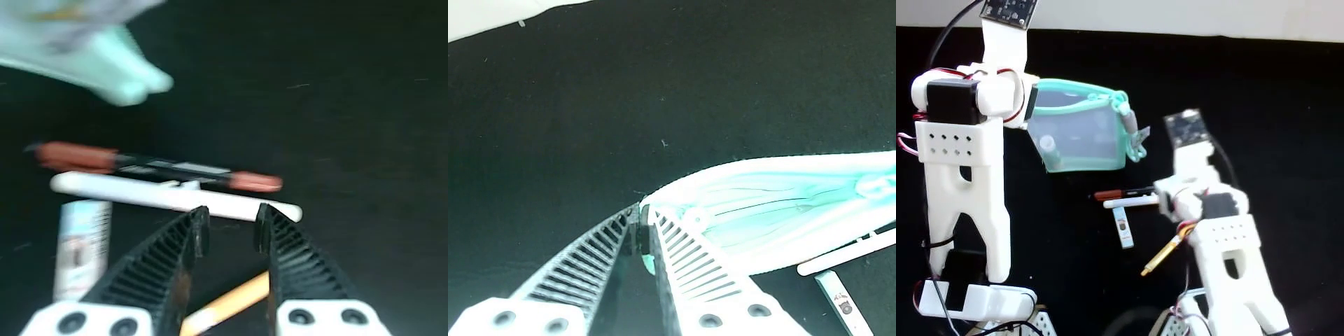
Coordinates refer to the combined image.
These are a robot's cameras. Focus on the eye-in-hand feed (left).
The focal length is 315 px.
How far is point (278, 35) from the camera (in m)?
0.219
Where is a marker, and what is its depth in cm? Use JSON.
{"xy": [154, 167], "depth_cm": 19.5}
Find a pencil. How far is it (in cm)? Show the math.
Location: (224, 308)
Edges: (220, 296), (231, 316)
Span in the image = sqrt((231 - 220)**2 + (316 - 296)**2) = 23 px
Actual span ~ 1.3 cm
Depth = focal length * actual span / span in the image = 315 * 1.3 / 23 = 17.8 cm
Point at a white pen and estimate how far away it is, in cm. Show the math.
Location: (176, 198)
Edges: (51, 179), (301, 214)
Span in the image = sqrt((301 - 51)**2 + (214 - 179)**2) = 252 px
Actual span ~ 15.9 cm
Depth = focal length * actual span / span in the image = 315 * 15.9 / 252 = 19.9 cm
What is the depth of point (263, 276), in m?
0.195
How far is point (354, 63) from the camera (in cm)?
21.9
